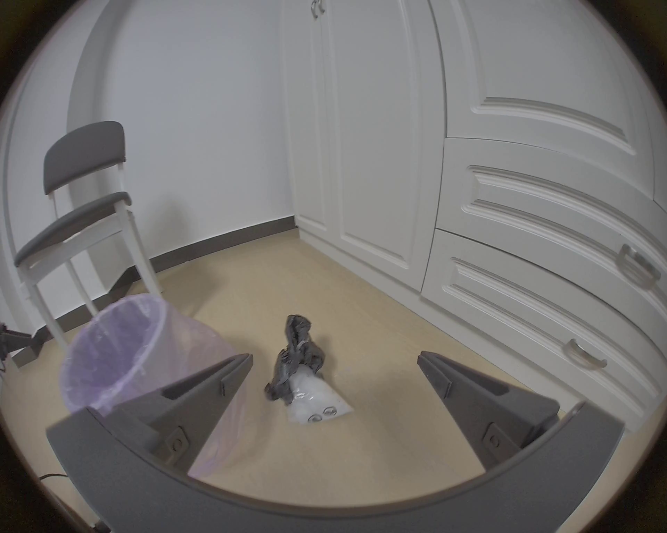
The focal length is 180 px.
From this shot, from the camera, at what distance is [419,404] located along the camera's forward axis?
0.274 m

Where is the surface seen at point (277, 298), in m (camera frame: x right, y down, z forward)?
(-0.188, 0.107, 0.587)

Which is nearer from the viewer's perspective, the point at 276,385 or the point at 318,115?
the point at 276,385

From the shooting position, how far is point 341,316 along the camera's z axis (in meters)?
0.506

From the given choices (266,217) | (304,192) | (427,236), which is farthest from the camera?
(266,217)

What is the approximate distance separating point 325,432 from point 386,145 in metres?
0.609

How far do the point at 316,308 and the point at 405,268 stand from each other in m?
0.284

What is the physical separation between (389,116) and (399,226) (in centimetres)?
26.5

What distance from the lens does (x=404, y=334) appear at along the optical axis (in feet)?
1.413

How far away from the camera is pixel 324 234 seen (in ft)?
2.530

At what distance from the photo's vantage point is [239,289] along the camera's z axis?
640 millimetres

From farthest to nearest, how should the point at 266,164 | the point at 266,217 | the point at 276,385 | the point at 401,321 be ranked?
the point at 266,217 → the point at 266,164 → the point at 401,321 → the point at 276,385

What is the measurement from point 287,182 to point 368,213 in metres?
0.784

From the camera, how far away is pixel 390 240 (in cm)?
47.4

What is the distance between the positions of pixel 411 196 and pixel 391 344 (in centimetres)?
35.3

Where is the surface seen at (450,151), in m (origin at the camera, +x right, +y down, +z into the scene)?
(0.214, -0.212, 0.257)

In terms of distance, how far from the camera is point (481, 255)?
0.279 m

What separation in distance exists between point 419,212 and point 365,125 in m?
0.270

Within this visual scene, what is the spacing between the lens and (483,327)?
304 millimetres

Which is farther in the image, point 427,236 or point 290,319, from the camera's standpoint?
point 427,236

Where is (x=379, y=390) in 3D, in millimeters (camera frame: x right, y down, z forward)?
(93, 248, 313)

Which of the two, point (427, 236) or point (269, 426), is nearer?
point (269, 426)

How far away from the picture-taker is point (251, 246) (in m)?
1.002
